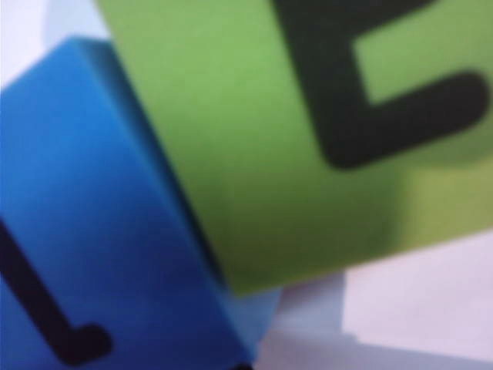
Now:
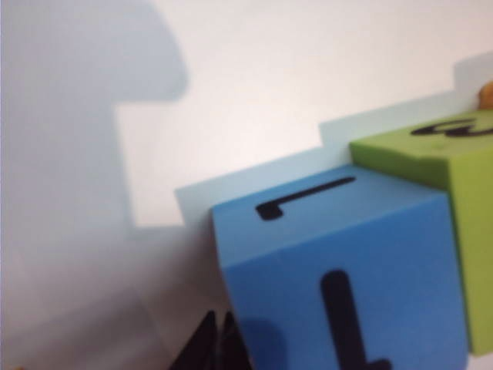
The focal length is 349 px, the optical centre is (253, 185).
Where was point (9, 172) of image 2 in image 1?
out of view
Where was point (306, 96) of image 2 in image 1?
out of view
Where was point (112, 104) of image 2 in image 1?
out of view
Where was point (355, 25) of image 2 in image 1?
out of view
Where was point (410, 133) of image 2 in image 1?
out of view
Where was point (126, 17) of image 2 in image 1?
out of view
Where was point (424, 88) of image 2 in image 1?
out of view
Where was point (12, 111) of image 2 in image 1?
out of view
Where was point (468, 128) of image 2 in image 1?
out of view
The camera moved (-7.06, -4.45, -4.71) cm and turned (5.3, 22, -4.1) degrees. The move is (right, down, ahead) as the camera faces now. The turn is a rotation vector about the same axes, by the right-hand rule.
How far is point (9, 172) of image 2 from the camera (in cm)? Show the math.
Same point in image 1: out of view, so can't triangulate
Estimated depth ~ 10.7 cm
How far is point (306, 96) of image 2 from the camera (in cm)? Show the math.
Same point in image 1: out of view, so can't triangulate
Estimated depth ~ 11.7 cm
